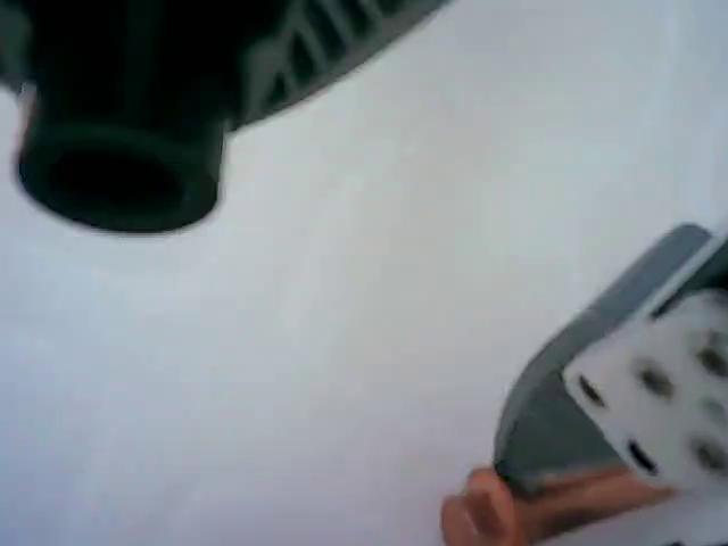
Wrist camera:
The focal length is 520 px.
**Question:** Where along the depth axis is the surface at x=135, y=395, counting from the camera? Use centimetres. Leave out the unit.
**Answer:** 25.8

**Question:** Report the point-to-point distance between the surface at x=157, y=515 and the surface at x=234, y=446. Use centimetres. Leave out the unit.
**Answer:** 6.0

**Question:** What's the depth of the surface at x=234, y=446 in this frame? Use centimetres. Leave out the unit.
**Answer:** 26.1

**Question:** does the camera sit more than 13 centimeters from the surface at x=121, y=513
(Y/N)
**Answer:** Y

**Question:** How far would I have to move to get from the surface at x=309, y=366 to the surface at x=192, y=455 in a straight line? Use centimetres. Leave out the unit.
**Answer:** 7.8

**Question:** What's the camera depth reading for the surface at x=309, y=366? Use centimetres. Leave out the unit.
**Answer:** 25.0

